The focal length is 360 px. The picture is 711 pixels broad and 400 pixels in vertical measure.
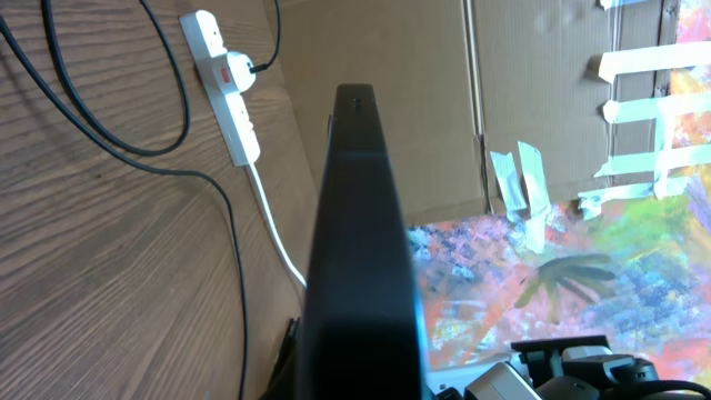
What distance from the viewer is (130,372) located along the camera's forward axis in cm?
28.3

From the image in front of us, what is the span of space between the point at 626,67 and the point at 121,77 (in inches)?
38.60

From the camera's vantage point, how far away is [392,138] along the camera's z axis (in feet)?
2.96

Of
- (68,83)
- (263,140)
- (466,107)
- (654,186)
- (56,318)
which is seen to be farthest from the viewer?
(654,186)

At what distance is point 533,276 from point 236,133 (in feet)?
3.09

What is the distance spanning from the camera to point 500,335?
1.15 m

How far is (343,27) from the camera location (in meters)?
0.81

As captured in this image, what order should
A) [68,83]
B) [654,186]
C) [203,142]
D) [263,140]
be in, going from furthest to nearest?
1. [654,186]
2. [263,140]
3. [203,142]
4. [68,83]

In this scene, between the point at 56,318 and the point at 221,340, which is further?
the point at 221,340

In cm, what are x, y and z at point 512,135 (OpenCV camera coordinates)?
(38.5, -16.2, 88.7)

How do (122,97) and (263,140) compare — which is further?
(263,140)

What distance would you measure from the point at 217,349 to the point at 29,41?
325 millimetres

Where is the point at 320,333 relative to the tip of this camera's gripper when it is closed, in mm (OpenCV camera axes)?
(-3, -18, -53)

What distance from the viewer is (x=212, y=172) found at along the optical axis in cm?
46.1

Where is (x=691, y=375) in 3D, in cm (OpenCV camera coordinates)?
(107.8, 56.1, 115.3)

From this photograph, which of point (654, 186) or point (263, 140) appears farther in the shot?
point (654, 186)

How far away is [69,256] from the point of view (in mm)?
250

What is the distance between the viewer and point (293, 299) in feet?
2.17

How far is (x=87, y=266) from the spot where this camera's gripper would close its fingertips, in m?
0.26

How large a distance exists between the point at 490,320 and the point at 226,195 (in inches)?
37.97

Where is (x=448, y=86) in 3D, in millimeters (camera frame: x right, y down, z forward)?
(216, -269, 846)

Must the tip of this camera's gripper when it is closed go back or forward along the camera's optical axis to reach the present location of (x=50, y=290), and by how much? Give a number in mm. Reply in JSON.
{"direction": "forward", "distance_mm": 138}

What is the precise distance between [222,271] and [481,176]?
70.8 cm

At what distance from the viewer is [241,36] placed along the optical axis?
2.091 feet

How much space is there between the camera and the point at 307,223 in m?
0.82

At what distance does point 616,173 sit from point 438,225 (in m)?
0.47

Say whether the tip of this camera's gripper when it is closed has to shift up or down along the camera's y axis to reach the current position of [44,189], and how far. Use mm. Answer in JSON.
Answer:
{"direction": "up", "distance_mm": 41}
